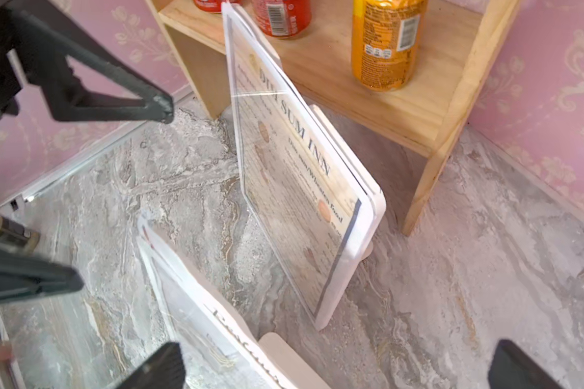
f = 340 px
Query: Need the left-right offset of the DIM SUM INN menu wrt the fingertips. Roughly is fine.
Result: Left by 2 centimeters
Query: What is the remaining forward travel for the fingers to reach the DIM SUM INN menu? Roughly is fine.
Result: About 18 centimeters
